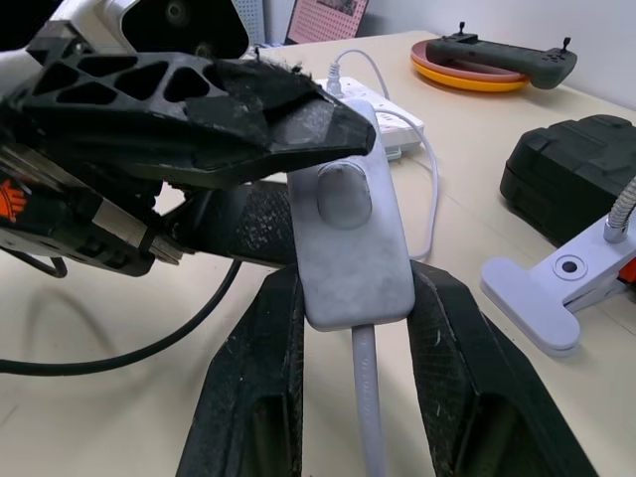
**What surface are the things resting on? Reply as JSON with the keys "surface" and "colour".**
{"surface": "tabletop", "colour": "pale beige"}

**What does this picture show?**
It shows robotic grippers around a pale rectangular device with a cord, above a light tabletop with various items on it.

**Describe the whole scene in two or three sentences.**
Black gripper jaws and another dark robotic gripper are close to a pale rectangular device with a round button-like area and a cord coming out of its lower end. Behind them is a light-coloured tabletop with a white power strip, a black case and a white clamp with a flexible metal neck. Further back, a dark controller-like object with two small sticks rests on round reddish and orange items.

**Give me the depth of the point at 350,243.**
89mm.

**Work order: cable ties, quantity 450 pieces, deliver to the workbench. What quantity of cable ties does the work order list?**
The work order lists 450 pieces.

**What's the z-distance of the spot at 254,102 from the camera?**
72mm.

